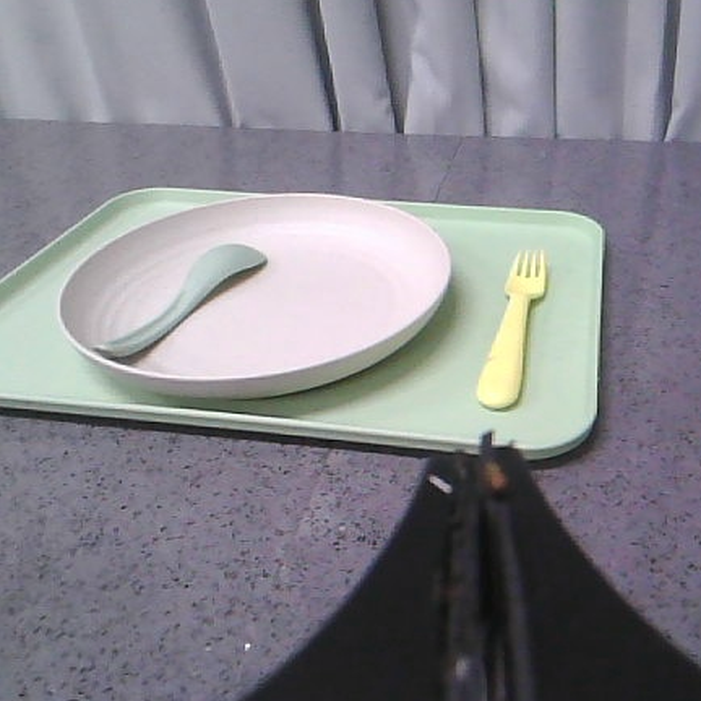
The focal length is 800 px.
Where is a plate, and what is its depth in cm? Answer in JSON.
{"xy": [352, 283], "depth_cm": 52.1}
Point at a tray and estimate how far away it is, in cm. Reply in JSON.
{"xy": [13, 359], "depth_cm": 45.5}
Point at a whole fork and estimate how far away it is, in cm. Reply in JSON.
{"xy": [500, 383], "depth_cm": 41.5}
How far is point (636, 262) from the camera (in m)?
0.551
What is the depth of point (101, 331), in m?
0.458
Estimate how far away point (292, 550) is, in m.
0.333
